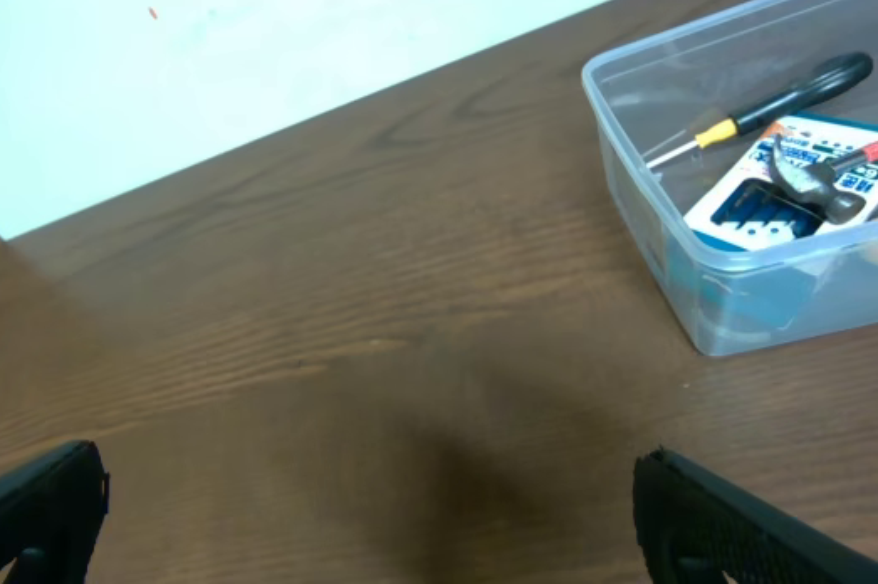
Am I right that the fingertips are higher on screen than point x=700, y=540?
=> Yes.
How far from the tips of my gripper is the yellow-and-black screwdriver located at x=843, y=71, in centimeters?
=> It's 41.4 centimeters.
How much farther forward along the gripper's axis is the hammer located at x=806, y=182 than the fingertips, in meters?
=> About 0.234 meters along the axis.
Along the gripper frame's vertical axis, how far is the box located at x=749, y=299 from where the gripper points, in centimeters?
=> The up/down offset of the box located at x=749, y=299 from the tool axis, in the tool frame, is 4.5 centimeters down.
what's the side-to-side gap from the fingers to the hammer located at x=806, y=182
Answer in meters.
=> 0.250 meters to the right, more or less.
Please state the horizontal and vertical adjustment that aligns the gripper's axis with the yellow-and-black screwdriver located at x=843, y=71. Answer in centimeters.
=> It's 29.3 centimeters to the right and 4.2 centimeters up.
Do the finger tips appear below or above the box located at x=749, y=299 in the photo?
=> In the photo, the finger tips are below the box located at x=749, y=299.
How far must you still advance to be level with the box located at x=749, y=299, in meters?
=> Something like 0.152 meters.
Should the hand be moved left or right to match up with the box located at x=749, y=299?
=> It's right for the box located at x=749, y=299.
